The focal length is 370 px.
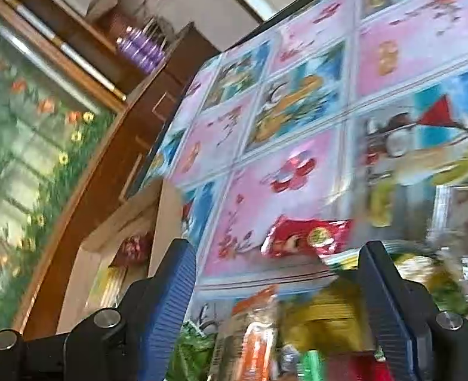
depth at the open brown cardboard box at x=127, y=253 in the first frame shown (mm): 392
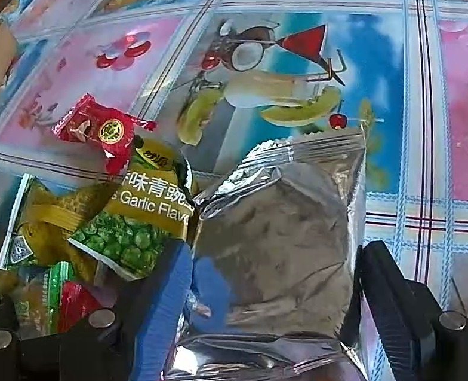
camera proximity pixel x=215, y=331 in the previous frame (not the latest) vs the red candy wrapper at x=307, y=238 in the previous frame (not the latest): red candy wrapper at x=307, y=238 in the previous frame (not the latest)
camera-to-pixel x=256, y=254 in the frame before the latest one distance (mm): 290
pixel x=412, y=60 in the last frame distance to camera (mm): 167
